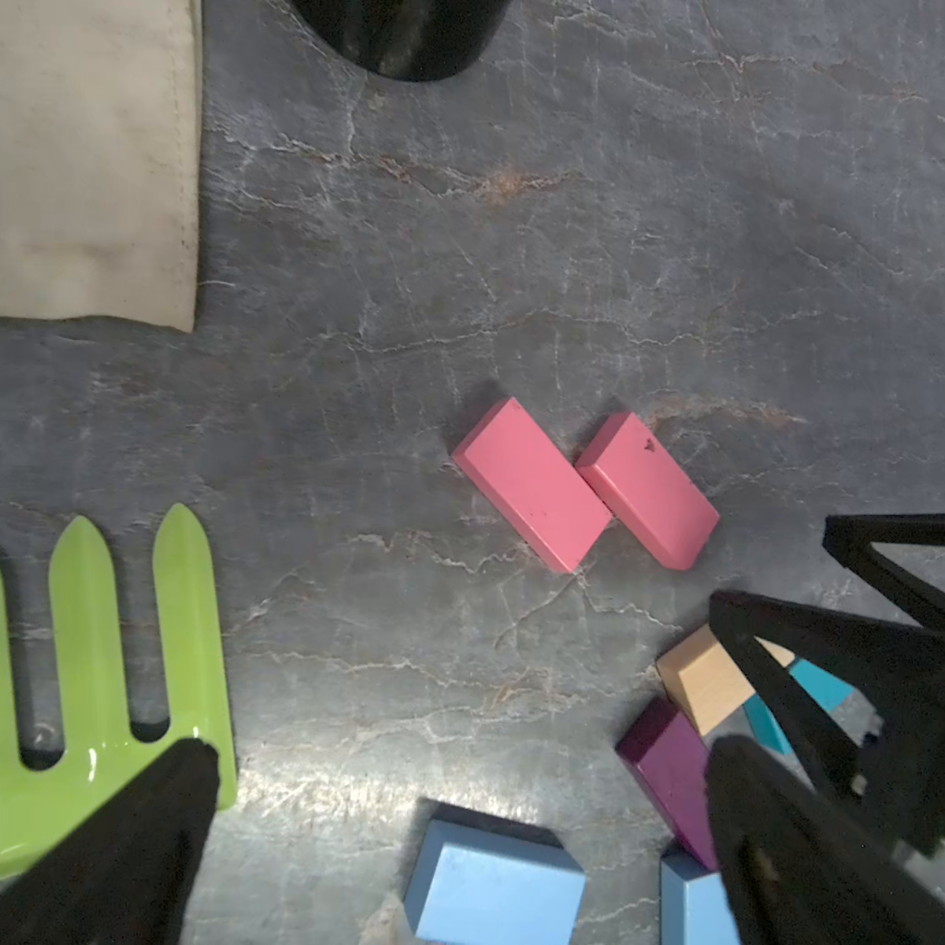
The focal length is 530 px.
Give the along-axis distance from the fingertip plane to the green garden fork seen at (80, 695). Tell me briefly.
The green garden fork seen at (80, 695) is 4.5 cm ahead.

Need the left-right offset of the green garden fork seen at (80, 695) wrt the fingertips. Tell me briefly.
I'd say 10.6 cm left.

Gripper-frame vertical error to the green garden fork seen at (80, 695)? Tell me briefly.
The gripper should go 3.6 cm down.

